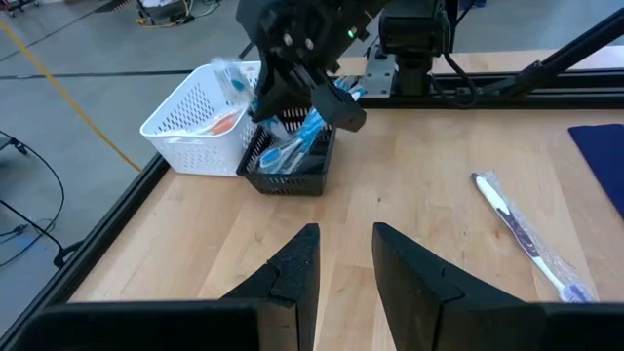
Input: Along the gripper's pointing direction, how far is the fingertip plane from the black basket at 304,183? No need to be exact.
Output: ~264 millimetres
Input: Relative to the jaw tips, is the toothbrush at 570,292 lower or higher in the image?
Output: Lower
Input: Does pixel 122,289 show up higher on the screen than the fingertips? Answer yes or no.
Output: No
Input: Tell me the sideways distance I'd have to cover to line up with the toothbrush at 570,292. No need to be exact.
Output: Right 215 millimetres
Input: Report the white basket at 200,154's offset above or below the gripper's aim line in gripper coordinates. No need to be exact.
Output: Down 59 millimetres
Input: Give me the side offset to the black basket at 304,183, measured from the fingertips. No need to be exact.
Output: Left 23 millimetres
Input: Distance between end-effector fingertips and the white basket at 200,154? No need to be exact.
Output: ~359 millimetres
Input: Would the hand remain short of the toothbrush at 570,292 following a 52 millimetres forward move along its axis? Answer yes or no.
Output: Yes
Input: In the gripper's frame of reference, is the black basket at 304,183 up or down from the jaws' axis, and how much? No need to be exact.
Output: Down 82 millimetres
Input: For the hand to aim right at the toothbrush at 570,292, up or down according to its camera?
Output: Down
